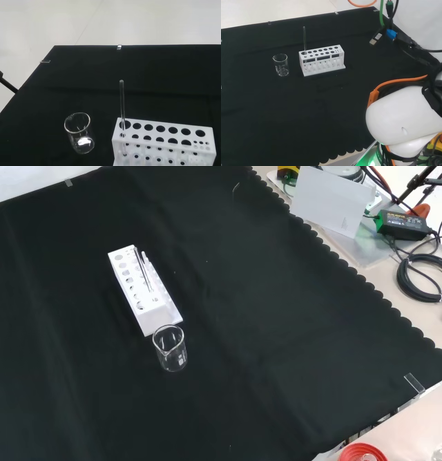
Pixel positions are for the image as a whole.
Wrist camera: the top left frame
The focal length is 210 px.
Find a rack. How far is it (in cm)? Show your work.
Position in the image: (165, 142)
Opposite edges: (112, 141), (214, 141)
Span in pixels = 214 - 112 = 102 px
Real span: about 22.8 cm
Depth = focal length * real span / span in pixels = 210 * 22.8 / 102 = 46.9 cm
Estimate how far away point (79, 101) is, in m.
0.75
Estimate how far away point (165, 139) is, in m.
0.49
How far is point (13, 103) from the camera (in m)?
0.78
